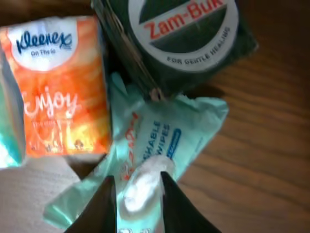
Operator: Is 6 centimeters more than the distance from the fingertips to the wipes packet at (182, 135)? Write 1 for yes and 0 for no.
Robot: 1
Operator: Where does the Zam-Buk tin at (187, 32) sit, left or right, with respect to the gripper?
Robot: Hmm, right.
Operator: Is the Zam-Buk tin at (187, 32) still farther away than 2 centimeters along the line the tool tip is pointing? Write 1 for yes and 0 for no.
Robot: 1
